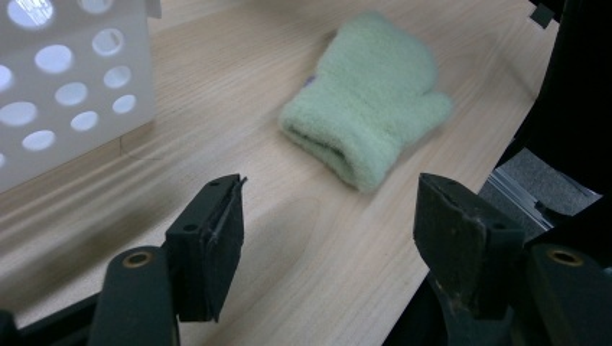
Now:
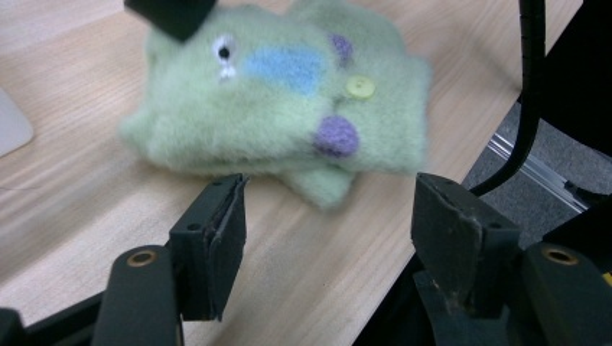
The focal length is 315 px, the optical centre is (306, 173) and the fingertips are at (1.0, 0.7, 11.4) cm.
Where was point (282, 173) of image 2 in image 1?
[336, 160]
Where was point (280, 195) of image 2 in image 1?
[329, 178]
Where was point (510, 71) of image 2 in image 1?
[527, 81]
